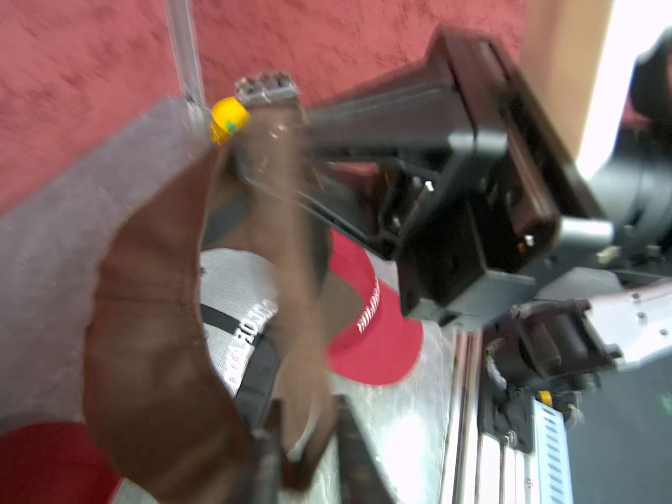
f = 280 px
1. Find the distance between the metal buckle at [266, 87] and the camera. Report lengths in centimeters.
9.0 cm
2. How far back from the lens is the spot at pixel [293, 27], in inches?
20.1 in
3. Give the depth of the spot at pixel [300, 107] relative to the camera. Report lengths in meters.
0.096 m
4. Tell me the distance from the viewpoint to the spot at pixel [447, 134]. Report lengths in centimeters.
9.0 cm
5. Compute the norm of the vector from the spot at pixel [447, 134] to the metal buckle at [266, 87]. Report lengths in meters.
0.059 m
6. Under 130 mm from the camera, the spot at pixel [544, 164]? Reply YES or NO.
YES
